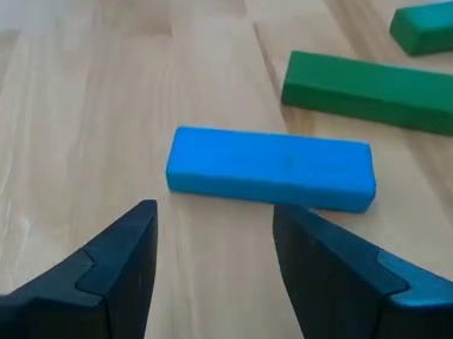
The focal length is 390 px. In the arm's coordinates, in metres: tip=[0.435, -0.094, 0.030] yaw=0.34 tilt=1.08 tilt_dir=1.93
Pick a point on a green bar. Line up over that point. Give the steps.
Green bar: at (403, 97)
Spot straight below the gripper: (212, 275)
Offset right in the image ≈ 0.084 m
Offset up in the image ≈ 0.067 m
Image right, in the arm's axes = (cos(yaw), sin(yaw)) = (cos(0.34), sin(0.34)) = (0.943, 0.333)
Image up, in the arm's axes = (-sin(yaw), cos(yaw)) = (-0.333, 0.943)
Move = offset right × image right + offset up × image up = 0.084 × (0.943, 0.333) + 0.067 × (-0.333, 0.943) = (0.057, 0.091) m
Target = tip + move = (0.435, -0.094) + (0.057, 0.091) = (0.492, -0.003) m
Distance to move = √(0.057² + 0.091²) = 0.107 m
Lined up already (within 0.02 m)? 0.107 ≥ 0.02, so no
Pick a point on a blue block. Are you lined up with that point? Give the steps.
Blue block: at (274, 168)
Spot straight below the gripper: (212, 275)
Offset right in the image ≈ 0.025 m
Offset up in the image ≈ 0.034 m
Image right, in the arm's axes = (cos(yaw), sin(yaw)) = (cos(0.34), sin(0.34)) = (0.943, 0.333)
Image up, in the arm's axes = (-sin(yaw), cos(yaw)) = (-0.333, 0.943)
Move = offset right × image right + offset up × image up = 0.025 × (0.943, 0.333) + 0.034 × (-0.333, 0.943) = (0.012, 0.040) m
Target = tip + move = (0.435, -0.094) + (0.012, 0.040) = (0.447, -0.054) m
Distance to move = √(0.012² + 0.040²) = 0.042 m
Lined up (within 0.02 m)? 0.042 ≥ 0.02, so no
